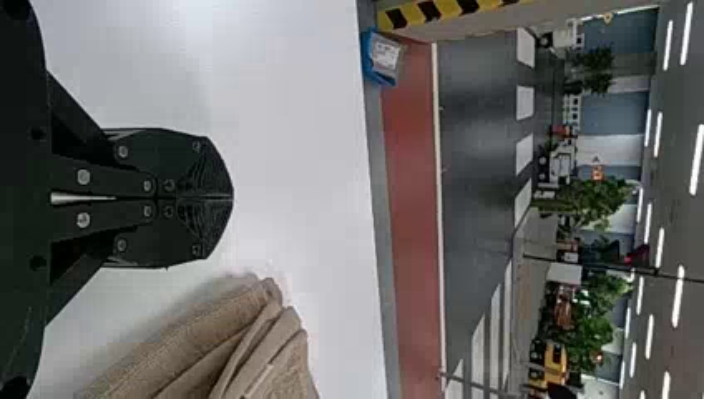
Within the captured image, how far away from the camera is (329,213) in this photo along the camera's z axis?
39.4 centimetres

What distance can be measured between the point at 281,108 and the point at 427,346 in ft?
9.942

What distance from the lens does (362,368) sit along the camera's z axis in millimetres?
472

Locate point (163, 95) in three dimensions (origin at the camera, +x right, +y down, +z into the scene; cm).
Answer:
(-12.5, -6.8, 23.7)

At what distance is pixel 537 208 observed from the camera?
788.1 centimetres

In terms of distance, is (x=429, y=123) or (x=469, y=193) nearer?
(x=429, y=123)

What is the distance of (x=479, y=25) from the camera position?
212.0 cm

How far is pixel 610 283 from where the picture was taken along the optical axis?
11.031 metres

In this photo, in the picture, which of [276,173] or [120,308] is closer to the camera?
[120,308]

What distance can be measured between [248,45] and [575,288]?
1282.6cm

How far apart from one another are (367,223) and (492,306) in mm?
5322

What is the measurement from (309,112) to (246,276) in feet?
0.548

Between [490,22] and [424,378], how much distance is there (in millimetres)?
2665

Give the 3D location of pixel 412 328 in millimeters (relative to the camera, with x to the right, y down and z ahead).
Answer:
(450, 970, 2672)

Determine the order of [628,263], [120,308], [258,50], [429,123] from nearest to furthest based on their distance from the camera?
[120,308] < [258,50] < [429,123] < [628,263]

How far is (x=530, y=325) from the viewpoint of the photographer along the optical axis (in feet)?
27.258

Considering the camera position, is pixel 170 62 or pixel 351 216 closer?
pixel 170 62

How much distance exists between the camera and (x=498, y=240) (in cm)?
531.2

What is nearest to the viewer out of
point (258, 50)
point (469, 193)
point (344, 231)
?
point (258, 50)

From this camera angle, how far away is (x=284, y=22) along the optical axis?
321 millimetres

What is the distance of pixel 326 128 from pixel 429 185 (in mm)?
2504

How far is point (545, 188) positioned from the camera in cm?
839.4

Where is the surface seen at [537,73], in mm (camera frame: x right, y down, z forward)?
(4032, -2702, 7785)
